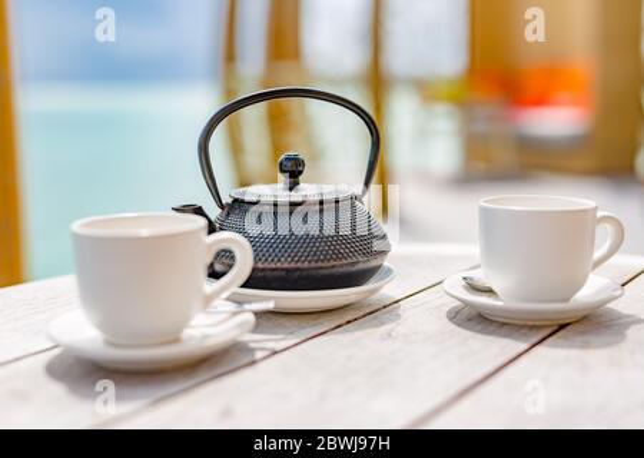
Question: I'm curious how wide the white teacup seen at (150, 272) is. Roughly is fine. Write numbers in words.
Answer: twelve centimetres

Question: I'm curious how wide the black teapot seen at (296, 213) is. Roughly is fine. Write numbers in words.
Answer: seventeen centimetres

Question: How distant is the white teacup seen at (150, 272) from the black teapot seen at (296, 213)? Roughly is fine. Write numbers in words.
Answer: eighteen centimetres

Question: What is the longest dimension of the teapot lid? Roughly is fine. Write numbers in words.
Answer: nine centimetres

